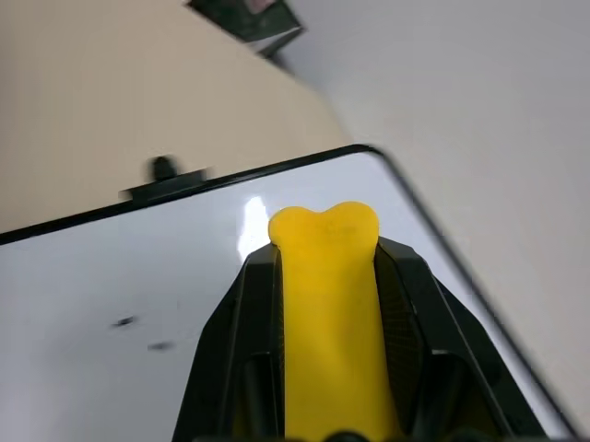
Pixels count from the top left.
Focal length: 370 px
(1) Compute the depth of pixel (148, 351) in camera coordinates. Use centimeters. Just the number.
Solution: 11.3
(2) Can you tell how far pixel (303, 251) is from the camera? Use centimeters. Just the number.
Solution: 9.4
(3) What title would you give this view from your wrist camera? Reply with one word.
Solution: Whiteboard
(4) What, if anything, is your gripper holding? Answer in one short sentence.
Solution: I'm holding a yellow object with a rounded, two-lobed end, which looks like an eraser.
(5) depth of pixel (352, 199)
Use centimeters. Just the number.
Solution: 14.6
(6) Estimate the distance from the camera to the yellow eraser at (327, 305). Use centimeters. Just the number.
Solution: 8.6
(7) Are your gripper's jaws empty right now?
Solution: No, they aren't empty.
